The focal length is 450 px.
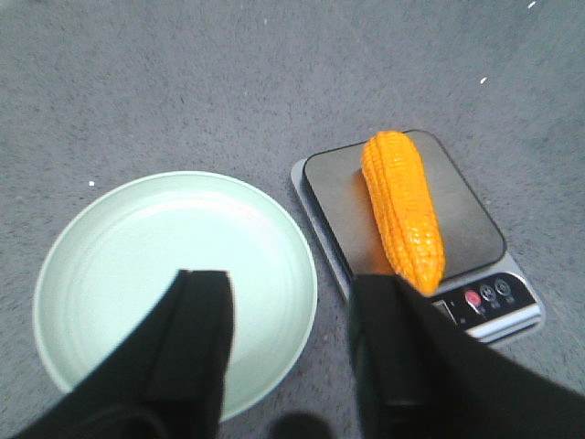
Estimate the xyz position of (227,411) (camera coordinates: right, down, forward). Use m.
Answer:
(-0.042, 0.135, 0.287)

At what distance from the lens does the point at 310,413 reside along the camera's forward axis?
31.1cm

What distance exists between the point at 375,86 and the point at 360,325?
44.7 cm

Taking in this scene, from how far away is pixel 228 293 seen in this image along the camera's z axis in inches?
4.13

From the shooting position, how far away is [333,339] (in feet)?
1.120

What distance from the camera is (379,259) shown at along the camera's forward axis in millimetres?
344

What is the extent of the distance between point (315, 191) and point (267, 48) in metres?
0.233

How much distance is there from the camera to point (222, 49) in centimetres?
51.2

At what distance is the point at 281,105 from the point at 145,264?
21.9cm

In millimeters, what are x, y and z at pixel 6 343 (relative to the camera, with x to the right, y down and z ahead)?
(-201, 101, 317)

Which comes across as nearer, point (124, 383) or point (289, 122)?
point (124, 383)

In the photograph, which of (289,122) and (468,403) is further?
(289,122)

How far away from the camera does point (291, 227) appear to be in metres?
0.360

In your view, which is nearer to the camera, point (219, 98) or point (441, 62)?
point (219, 98)

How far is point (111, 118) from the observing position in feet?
1.441

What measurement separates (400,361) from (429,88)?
1.571ft

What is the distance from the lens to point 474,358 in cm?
7.7

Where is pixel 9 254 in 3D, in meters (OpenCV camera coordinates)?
(-0.220, 0.043, 0.351)

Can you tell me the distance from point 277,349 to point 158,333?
0.820ft

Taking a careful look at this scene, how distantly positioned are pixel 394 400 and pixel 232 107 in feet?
1.370

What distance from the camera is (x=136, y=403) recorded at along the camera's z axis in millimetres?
70

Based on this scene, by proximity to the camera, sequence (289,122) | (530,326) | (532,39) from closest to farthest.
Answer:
(530,326) → (289,122) → (532,39)

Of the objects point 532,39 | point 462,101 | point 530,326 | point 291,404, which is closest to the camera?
point 291,404
